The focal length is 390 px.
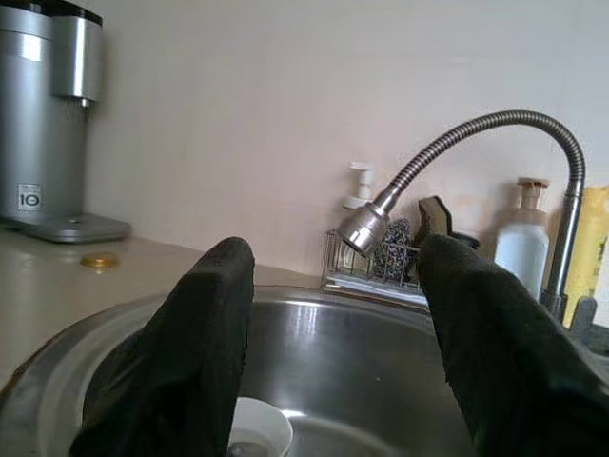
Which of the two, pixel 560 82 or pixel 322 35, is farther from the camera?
pixel 322 35

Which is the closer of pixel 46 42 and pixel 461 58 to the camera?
pixel 461 58

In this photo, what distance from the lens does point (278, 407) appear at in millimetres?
481

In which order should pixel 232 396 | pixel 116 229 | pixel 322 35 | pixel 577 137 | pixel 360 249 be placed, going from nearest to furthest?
pixel 232 396, pixel 360 249, pixel 577 137, pixel 322 35, pixel 116 229

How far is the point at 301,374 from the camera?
496mm

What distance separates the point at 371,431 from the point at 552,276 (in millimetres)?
279

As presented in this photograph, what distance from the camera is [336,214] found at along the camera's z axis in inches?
23.68

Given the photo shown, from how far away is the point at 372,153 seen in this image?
0.575 meters

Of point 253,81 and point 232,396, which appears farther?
point 253,81

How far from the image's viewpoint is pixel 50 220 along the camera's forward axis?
2.350 feet

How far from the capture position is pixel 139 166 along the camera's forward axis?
774 millimetres

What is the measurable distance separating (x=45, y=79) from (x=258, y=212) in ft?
1.503

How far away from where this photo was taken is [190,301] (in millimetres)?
68

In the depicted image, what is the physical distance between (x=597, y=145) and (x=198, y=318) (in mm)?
566

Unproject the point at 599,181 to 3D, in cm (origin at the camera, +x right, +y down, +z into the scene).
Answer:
(36.4, -5.2, 46.9)

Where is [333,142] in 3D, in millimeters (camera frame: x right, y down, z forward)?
(47, -126, 597)

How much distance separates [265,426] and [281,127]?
43.3 centimetres

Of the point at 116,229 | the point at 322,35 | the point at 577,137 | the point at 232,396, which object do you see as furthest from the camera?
the point at 116,229

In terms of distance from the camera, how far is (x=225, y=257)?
89mm

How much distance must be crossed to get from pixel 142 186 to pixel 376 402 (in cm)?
59.1

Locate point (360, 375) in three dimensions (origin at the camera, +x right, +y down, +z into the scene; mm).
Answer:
(72, 192, 486)

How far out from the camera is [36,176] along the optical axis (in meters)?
0.708

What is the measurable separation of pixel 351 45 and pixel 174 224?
17.61 inches
